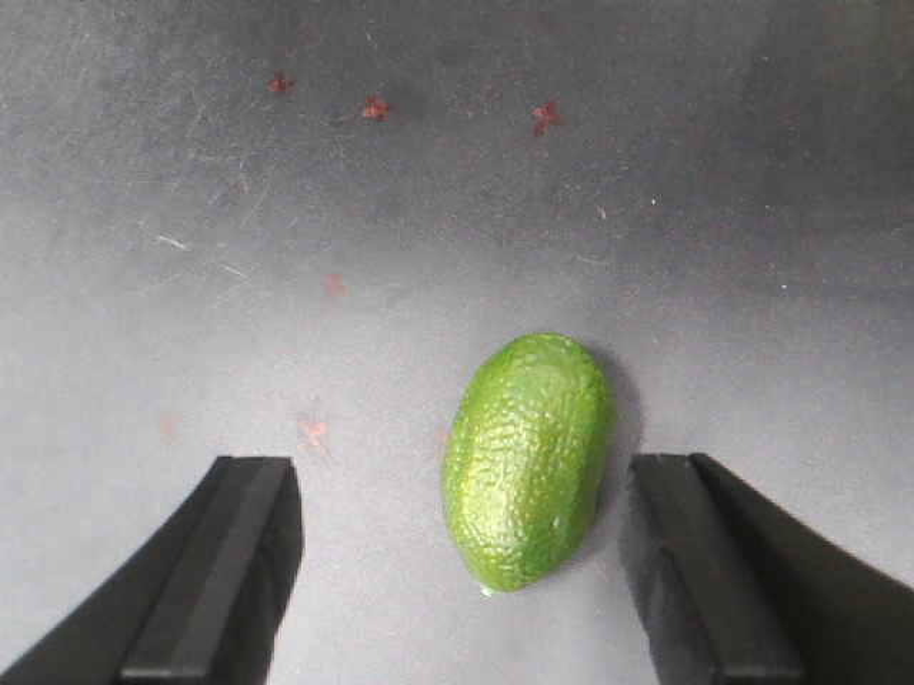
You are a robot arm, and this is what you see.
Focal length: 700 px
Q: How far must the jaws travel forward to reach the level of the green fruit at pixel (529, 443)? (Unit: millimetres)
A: 82 millimetres
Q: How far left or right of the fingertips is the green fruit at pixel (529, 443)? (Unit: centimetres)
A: 2.3 centimetres to the right
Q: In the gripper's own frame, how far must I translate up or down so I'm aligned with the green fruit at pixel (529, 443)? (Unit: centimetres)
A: 4.0 centimetres down
